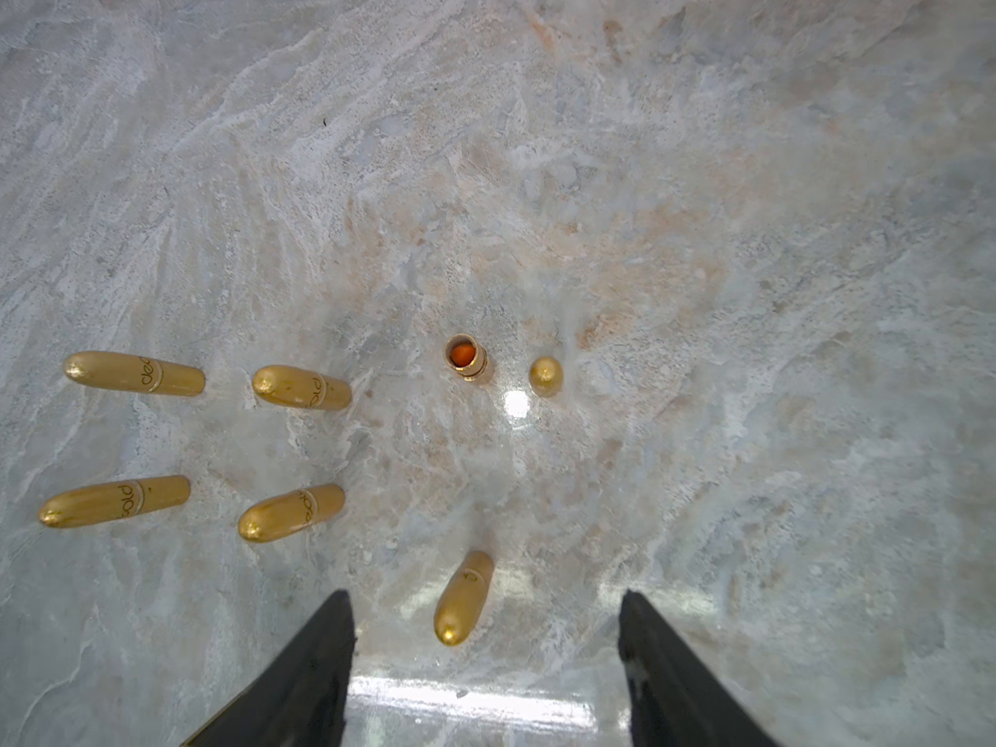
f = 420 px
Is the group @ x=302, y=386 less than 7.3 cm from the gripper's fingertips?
no
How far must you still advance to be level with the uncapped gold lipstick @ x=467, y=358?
115 mm
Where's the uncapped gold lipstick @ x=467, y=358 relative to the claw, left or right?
left
